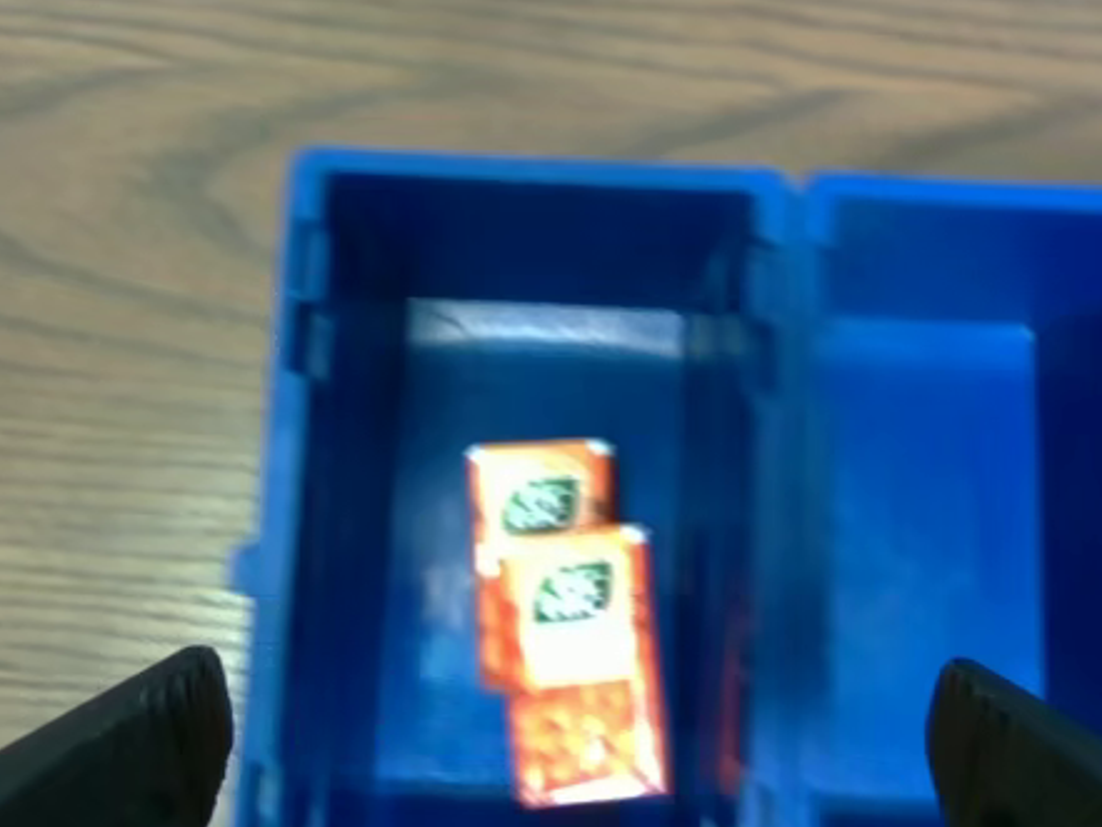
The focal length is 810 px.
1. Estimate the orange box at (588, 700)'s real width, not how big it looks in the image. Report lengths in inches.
About 1.3 in
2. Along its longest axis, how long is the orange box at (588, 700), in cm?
About 5.6 cm
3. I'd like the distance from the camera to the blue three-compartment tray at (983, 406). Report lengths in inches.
About 9.1 in
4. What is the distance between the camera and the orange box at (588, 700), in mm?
About 172 mm
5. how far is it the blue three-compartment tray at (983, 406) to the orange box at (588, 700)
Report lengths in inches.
About 5.6 in
